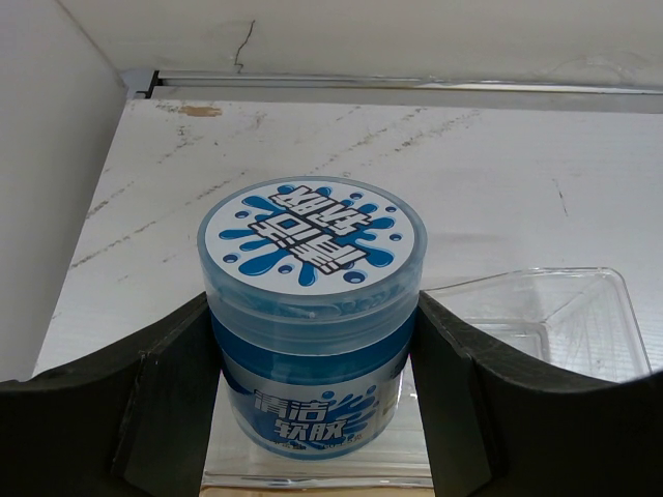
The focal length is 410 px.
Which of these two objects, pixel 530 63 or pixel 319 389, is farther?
pixel 530 63

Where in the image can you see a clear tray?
(580, 311)

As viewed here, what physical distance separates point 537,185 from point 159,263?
0.228m

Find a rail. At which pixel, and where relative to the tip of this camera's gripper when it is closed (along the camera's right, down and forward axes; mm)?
[414, 88], offset (63, -134, 137)

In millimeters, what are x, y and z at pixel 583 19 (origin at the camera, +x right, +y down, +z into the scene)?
(145, -137, 234)

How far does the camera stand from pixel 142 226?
0.248m

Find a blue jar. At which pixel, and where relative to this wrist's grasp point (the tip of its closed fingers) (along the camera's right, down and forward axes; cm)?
(311, 238), offset (0.0, -2.0, -4.1)

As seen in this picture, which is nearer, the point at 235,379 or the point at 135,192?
the point at 235,379

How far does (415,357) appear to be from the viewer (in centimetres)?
13.3

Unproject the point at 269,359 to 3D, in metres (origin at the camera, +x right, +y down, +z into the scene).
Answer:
(-0.016, 0.026, 0.100)

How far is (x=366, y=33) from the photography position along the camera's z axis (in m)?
0.261

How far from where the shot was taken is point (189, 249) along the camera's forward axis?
240mm

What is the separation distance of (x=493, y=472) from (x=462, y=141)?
0.219 metres

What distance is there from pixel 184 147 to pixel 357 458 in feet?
0.703

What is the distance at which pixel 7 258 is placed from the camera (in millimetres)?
234

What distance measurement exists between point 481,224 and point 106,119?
0.923 ft

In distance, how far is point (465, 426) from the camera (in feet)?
0.276

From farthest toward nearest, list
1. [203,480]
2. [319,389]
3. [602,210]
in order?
[602,210] → [203,480] → [319,389]

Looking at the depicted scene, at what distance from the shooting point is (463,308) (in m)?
0.216

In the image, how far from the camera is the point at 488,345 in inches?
3.67

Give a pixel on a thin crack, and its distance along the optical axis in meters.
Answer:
(244, 42), 0.279 meters
